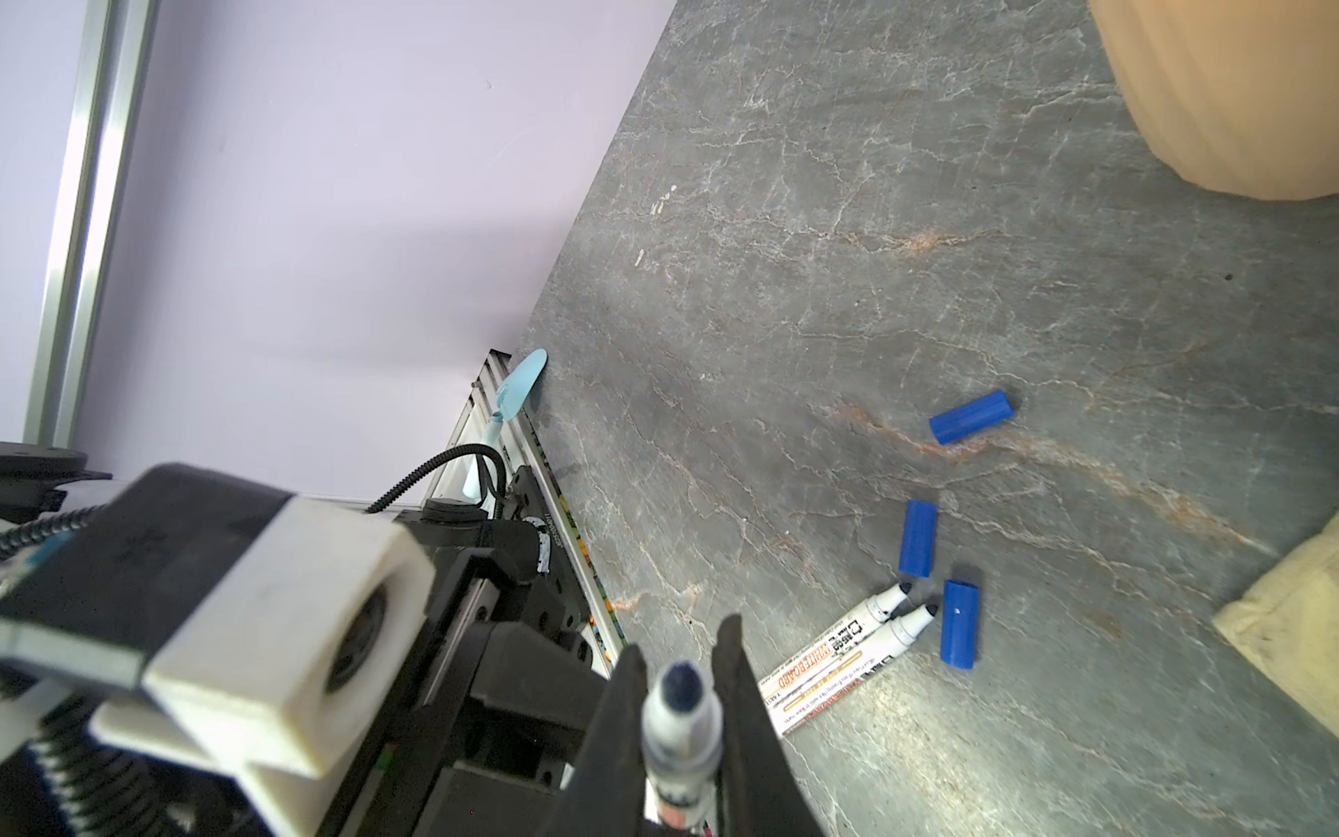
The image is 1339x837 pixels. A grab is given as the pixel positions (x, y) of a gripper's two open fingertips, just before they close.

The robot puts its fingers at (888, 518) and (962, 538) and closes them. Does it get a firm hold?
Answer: Yes

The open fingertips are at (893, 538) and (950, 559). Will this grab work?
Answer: Yes

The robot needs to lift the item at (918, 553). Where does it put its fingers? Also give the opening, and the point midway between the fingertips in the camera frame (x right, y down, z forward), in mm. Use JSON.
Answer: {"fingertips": [[886, 529], [962, 548]], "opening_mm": 36, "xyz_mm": [124, 64, 238]}

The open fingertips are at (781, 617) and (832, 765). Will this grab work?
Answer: Yes

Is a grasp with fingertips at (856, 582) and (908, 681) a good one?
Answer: Yes

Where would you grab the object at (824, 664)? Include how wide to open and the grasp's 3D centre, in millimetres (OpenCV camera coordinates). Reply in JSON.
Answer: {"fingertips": [[822, 609], [879, 704]], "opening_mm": 48, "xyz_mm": [92, 126, 251]}

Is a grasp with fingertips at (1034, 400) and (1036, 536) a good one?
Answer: No

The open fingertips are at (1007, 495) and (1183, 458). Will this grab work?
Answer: No

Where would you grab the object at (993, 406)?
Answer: [[958, 389], [991, 455]]

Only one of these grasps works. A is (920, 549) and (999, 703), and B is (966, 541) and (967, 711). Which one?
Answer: B

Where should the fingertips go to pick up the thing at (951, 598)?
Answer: [[956, 558], [973, 694]]

